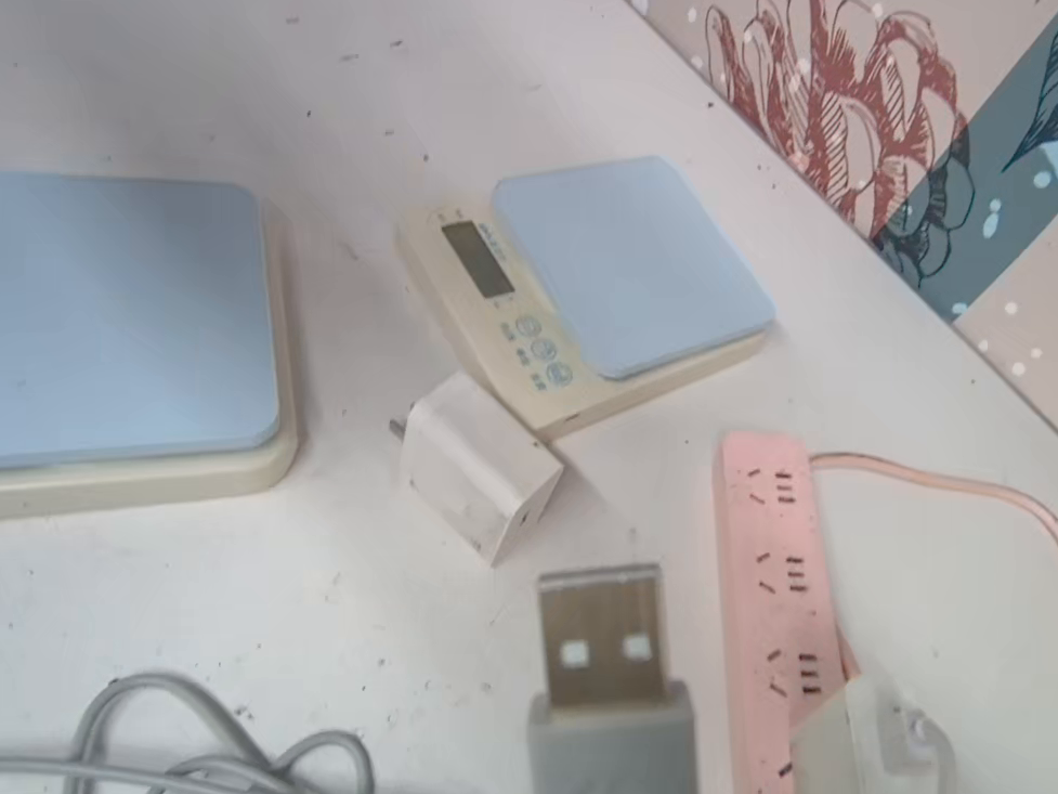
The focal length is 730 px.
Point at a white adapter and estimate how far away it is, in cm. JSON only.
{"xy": [481, 468], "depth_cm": 27.3}
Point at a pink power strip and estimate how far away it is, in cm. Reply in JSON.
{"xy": [784, 671], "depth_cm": 30.1}
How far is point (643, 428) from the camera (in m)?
0.379
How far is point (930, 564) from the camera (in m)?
0.400
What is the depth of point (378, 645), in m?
0.280
